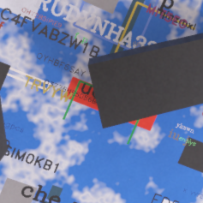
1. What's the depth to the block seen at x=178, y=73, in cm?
I'd say 19.7 centimetres.
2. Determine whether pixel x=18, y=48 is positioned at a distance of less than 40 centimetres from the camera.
yes
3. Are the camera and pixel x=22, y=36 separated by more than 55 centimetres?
no
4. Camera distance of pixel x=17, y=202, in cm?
Approximately 26.1 centimetres.
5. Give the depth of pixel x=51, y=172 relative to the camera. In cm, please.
25.7 centimetres from the camera.
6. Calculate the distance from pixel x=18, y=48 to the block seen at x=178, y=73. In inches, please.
Roughly 4.5 inches.
